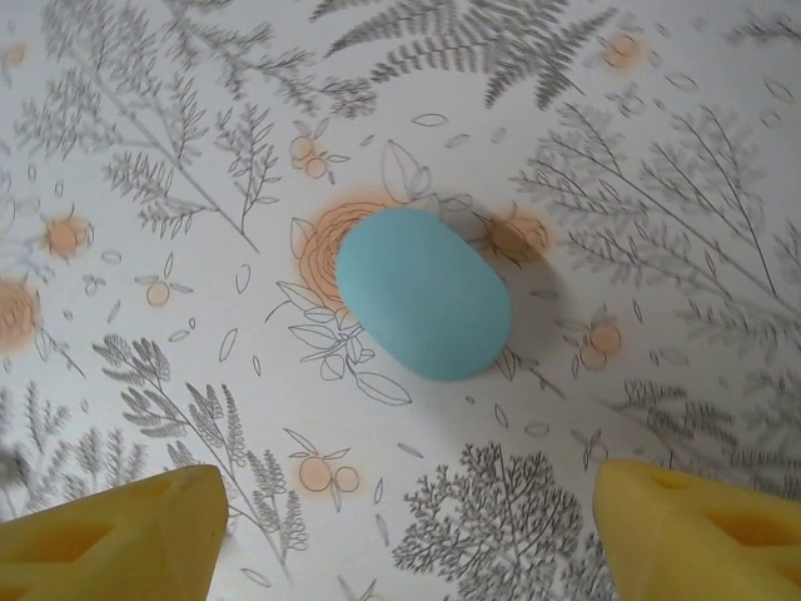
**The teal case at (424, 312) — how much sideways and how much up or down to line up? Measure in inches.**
You point straight at the teal case after moving 0.2in to the right and 0.3in up.

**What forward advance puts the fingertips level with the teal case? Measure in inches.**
The along-axis distance from the fingertips to the teal case works out to 2.4in.

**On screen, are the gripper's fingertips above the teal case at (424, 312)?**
No.

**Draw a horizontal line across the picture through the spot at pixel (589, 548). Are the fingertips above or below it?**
In the picture, the fingertips are above the spot at pixel (589, 548).

